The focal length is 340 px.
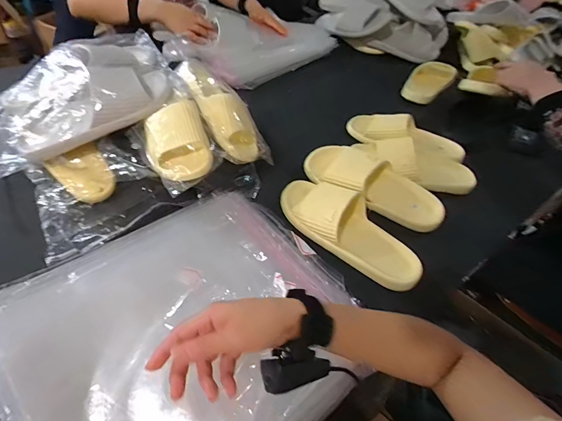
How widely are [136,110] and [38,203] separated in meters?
0.223

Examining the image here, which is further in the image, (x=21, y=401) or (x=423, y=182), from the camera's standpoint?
(x=423, y=182)

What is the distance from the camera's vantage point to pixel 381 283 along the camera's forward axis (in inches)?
21.58

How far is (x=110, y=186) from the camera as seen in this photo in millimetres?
546

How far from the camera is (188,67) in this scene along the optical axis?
64.3cm

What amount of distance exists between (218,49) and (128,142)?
1.419 ft

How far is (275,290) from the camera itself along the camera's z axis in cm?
45.5

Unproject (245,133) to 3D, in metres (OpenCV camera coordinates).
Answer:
(-0.065, -0.138, 0.599)

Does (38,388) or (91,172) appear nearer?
(38,388)

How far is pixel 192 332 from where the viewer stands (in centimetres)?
31.1

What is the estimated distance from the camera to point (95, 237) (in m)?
0.504

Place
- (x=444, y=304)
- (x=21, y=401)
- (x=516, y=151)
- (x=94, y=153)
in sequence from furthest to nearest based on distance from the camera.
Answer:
(x=444, y=304) > (x=516, y=151) > (x=94, y=153) > (x=21, y=401)

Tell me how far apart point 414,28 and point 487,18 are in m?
0.269

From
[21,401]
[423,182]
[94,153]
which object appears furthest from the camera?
[423,182]

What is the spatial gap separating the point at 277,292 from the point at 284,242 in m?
0.098

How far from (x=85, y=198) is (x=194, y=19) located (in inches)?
24.22

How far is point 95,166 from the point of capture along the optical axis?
54.7 cm

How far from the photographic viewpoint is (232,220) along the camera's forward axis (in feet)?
1.732

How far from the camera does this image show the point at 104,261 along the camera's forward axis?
0.432m

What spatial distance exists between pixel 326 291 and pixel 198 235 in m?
0.202

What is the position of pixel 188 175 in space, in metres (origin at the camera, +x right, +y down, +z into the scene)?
(-0.142, -0.053, 0.501)

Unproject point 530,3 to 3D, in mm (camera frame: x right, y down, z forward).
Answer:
(1173, -985, 1738)

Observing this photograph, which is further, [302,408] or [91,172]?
[91,172]
